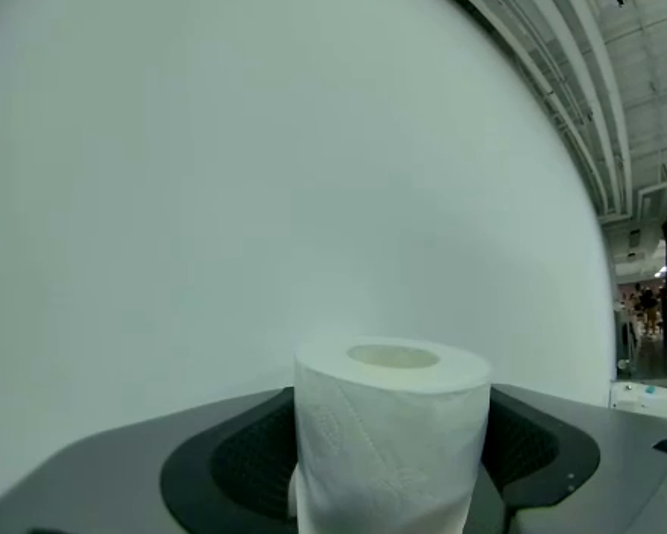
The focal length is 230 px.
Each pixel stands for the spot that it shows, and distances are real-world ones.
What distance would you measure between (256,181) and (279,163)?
0.94 inches

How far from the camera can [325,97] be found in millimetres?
204

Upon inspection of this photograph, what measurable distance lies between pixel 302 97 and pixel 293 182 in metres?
0.09

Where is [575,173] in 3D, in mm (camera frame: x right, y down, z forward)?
(1813, -796, 1101)

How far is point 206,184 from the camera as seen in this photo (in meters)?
0.15

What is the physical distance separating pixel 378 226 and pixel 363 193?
3.3cm

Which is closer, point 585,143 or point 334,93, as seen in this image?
point 334,93

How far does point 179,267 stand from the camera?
0.14 metres

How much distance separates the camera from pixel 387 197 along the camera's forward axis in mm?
208

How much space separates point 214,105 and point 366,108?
0.15 m

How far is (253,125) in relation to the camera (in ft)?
0.56

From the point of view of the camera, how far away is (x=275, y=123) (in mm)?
177

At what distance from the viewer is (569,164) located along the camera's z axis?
101.3 centimetres

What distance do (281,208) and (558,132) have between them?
2.20 meters

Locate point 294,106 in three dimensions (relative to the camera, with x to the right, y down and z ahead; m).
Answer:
(-0.040, -0.141, 0.188)

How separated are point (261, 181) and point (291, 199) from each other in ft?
0.08

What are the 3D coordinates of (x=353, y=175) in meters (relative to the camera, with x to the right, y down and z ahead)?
(0.016, -0.082, 0.197)

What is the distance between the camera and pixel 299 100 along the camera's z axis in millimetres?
191

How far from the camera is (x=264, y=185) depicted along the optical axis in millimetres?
165
